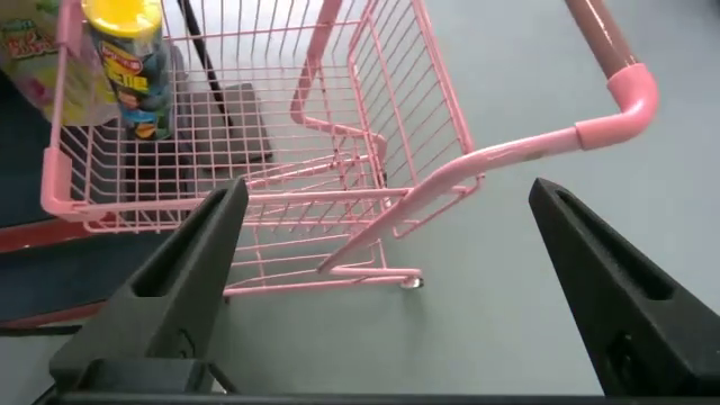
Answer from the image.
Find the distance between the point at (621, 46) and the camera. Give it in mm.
Roughly 357 mm from the viewpoint.

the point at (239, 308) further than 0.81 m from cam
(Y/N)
Y

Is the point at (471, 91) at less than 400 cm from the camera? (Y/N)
Y

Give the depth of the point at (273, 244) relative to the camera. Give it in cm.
It's 108.3 cm away.

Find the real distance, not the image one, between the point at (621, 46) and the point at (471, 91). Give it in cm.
Estimated: 126.4 cm.

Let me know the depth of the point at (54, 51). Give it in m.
It's about 0.545 m away.

